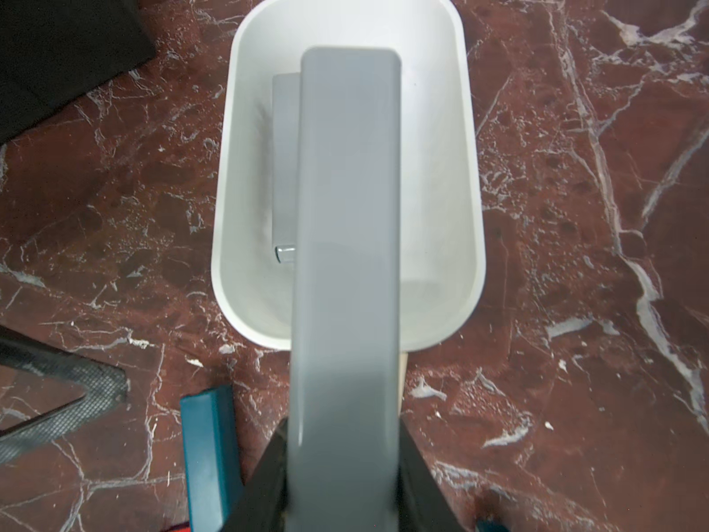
**Depth-wise, point 260,261 or point 664,38: which comes first?**
point 260,261

**how far point 686,207 from point 260,261
I need it in cm.**
32.9

**In terms of distance from the camera, does point 344,218 exceed point 597,335?**
Nope

**camera to point 624,363 longer than camera to point 2,227?**
Nope

**Is it more than 10cm from the camera to point 686,207?**
Yep

**Point 2,227 and point 624,363: distance? I need it in cm.**
53.9

**Any idea how far point 344,218 is from point 664,38? I need it in cm.**
37.8

